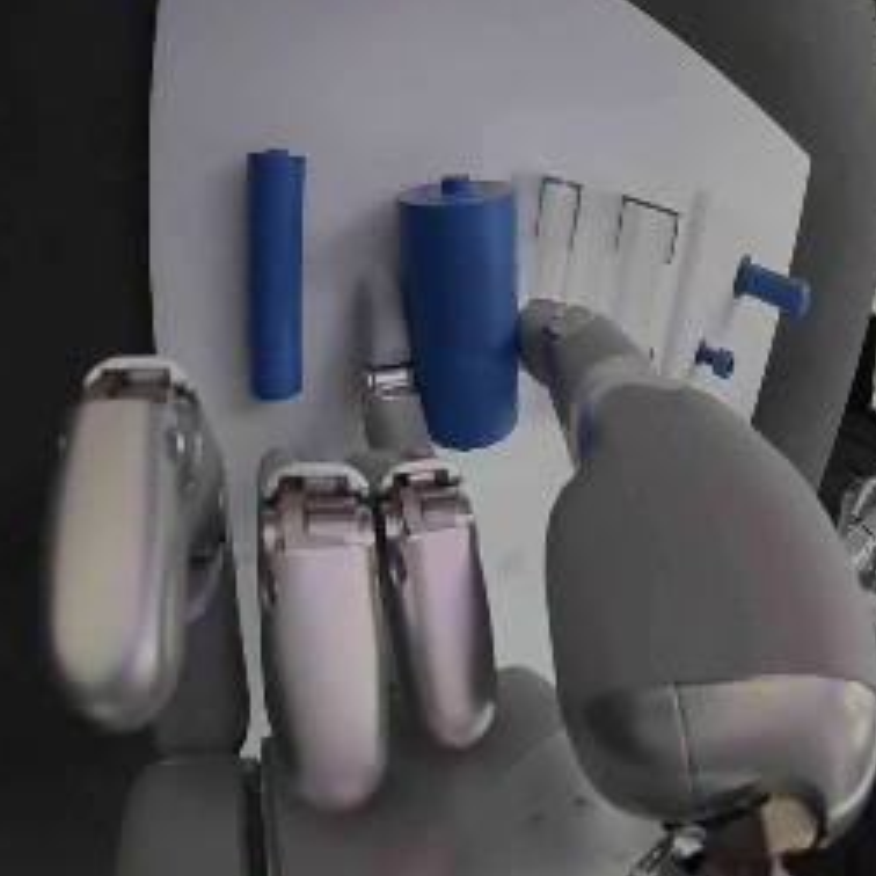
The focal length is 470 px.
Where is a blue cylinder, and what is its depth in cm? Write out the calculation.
Pixel: (457, 307)
Opposite edges: (404, 314), (516, 314)
Apparent size = 516 − 404 = 112 px
Actual size ≈ 3.1 cm
Depth = focal length × actual size / apparent size = 470 × 3.1 / 112 = 13.0 cm
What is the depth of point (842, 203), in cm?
37.5
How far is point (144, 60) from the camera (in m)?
0.08
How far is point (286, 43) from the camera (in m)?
0.10
